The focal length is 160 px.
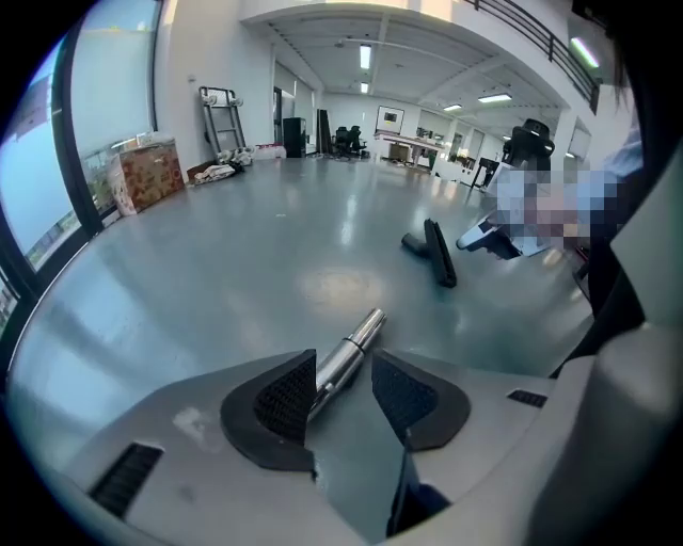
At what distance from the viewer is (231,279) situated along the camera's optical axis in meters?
0.315

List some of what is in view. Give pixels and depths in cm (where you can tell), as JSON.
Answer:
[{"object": "cardboard box", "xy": [149, 171]}, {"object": "wand", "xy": [361, 333], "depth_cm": 23.0}]

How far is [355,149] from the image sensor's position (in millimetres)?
4604

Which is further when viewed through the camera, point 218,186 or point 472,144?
point 472,144

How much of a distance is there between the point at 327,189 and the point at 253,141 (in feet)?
7.937

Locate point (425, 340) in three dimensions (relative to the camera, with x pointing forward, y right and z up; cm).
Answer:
(25.7, 14.0, -12.2)

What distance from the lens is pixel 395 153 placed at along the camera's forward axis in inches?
212.47

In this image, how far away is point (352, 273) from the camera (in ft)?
1.190

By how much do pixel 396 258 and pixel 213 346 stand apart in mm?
439

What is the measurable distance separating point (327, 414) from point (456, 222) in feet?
2.833

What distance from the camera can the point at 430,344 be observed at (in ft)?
0.823

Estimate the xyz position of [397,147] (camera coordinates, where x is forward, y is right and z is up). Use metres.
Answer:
(5.269, 2.016, 4.891)

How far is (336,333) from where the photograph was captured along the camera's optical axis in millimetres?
258

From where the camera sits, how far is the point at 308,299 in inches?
11.91

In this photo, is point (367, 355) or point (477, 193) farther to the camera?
point (477, 193)

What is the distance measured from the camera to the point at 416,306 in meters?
0.310

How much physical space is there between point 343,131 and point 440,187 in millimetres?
5260

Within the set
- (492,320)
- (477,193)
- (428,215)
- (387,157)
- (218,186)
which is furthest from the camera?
(387,157)
